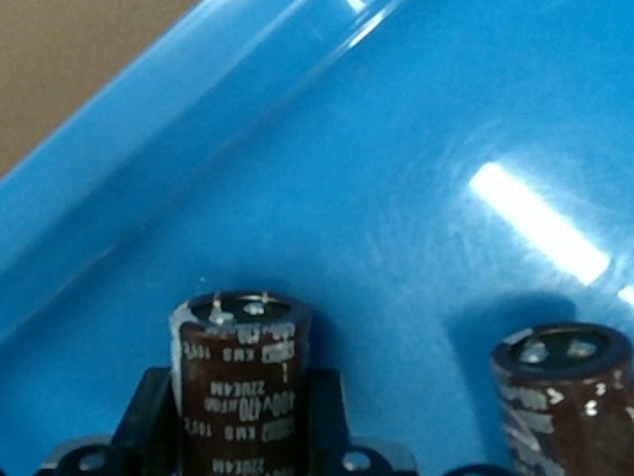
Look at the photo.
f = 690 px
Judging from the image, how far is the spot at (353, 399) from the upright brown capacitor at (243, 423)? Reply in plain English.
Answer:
Roughly 3.7 cm.
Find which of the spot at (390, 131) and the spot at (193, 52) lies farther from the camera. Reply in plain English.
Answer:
The spot at (390, 131) is further away.
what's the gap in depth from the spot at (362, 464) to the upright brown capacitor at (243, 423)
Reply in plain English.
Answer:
I'd say 2.0 cm.
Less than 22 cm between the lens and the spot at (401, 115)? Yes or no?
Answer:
yes
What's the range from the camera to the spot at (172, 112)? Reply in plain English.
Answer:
Maybe 12.9 cm.
